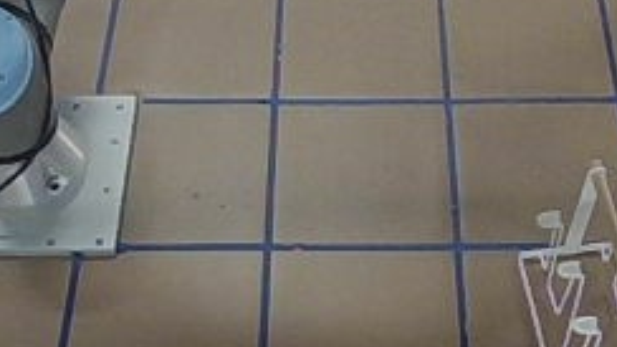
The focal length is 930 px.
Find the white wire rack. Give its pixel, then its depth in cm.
(605, 335), 111.7 cm
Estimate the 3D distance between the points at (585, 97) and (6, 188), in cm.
77.8
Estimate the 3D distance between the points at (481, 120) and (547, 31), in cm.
19.6
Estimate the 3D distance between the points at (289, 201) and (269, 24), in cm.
31.9
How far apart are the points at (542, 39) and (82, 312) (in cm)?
75.1
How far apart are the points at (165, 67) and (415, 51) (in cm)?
35.7
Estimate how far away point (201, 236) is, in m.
1.189
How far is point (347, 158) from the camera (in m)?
1.253
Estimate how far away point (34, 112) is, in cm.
108.9
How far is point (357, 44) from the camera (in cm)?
134.9
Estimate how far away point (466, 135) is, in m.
1.261
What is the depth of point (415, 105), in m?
1.296
